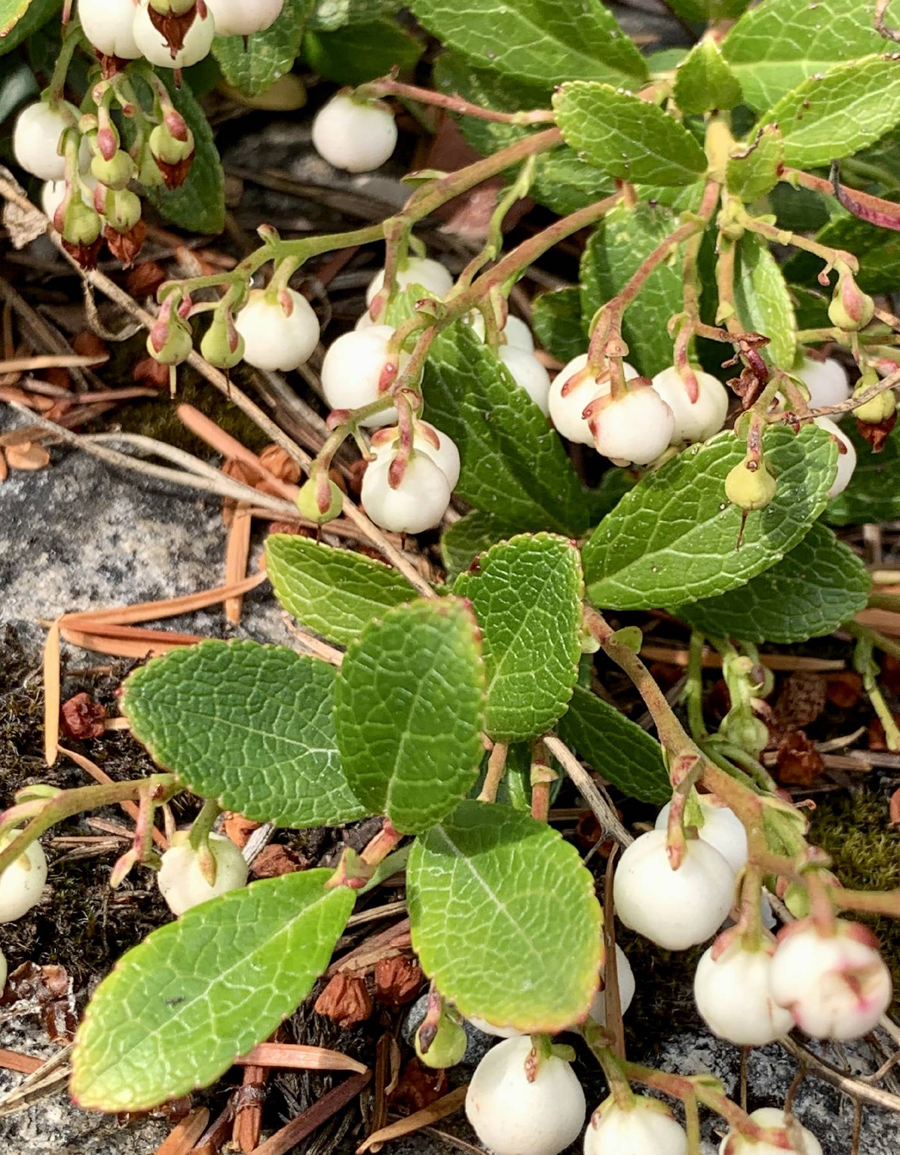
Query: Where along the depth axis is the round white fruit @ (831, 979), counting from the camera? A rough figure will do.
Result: about 12 cm
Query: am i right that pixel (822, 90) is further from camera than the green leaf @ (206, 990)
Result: yes
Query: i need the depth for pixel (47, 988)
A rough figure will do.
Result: about 16 cm
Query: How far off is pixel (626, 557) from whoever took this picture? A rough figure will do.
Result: about 16 cm
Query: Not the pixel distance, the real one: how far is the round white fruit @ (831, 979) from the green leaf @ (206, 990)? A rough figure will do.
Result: about 5 cm
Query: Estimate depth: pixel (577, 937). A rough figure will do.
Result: about 13 cm
